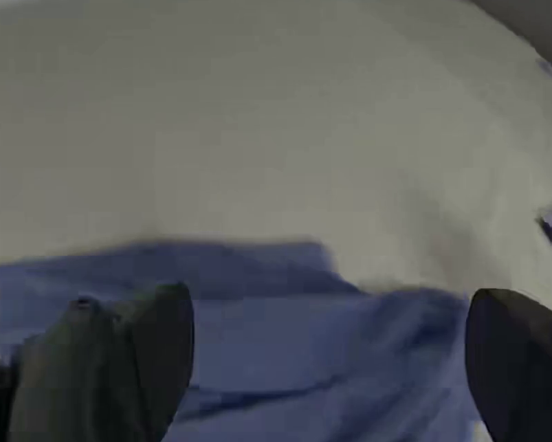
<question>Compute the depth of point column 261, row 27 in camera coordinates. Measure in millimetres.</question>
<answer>That's 657 millimetres.</answer>
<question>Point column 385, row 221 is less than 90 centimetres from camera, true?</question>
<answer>yes</answer>
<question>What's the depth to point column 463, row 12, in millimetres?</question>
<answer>778 millimetres from the camera.</answer>
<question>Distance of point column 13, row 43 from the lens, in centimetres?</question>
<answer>Roughly 56.2 centimetres.</answer>
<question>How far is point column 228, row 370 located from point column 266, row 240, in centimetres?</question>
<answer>Looks like 14.4 centimetres.</answer>
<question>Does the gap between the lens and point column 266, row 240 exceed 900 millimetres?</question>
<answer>no</answer>
